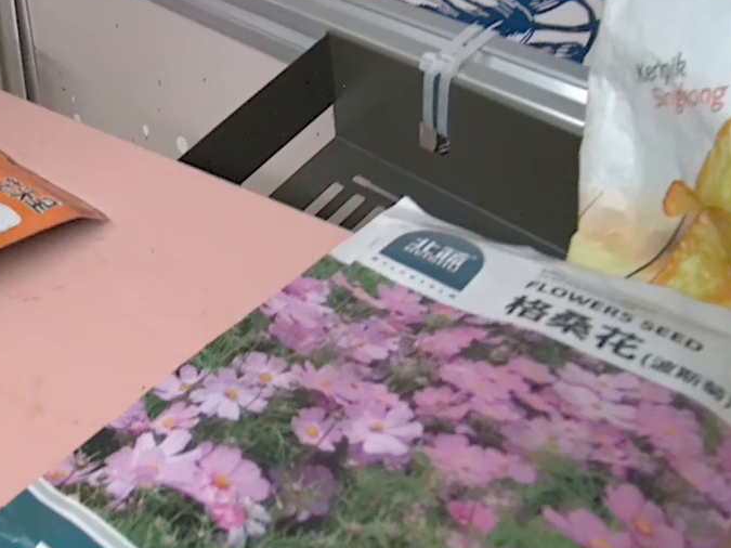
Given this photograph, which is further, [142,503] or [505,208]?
[505,208]

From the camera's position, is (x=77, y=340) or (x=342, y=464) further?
(x=77, y=340)

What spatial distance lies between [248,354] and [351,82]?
8.86 inches

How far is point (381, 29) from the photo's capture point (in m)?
0.359

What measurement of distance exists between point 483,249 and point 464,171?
0.454 feet

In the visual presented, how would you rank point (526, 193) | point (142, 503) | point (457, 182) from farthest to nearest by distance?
point (457, 182), point (526, 193), point (142, 503)

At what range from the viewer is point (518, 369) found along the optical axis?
176 mm

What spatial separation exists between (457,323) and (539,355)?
0.021 metres

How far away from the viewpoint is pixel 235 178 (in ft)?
1.152

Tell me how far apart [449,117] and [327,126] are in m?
0.074

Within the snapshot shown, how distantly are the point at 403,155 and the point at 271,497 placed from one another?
25.7 centimetres

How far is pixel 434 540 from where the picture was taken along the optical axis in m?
0.133

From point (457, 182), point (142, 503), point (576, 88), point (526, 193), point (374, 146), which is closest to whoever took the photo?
point (142, 503)

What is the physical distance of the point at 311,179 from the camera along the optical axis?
1.264ft

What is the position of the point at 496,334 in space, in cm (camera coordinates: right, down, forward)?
(3.0, 1.5, 18.8)

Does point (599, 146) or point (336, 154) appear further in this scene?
point (336, 154)

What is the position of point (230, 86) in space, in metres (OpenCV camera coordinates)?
(-0.096, -0.118, 0.517)

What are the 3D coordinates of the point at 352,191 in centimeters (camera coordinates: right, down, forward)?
(-1.0, -3.6, 37.8)

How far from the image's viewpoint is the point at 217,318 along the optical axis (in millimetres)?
193

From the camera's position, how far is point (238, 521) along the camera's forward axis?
133 mm

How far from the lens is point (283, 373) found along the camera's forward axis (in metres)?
0.169

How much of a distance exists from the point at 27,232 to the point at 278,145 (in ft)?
0.600

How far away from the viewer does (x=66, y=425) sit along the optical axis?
0.155 metres
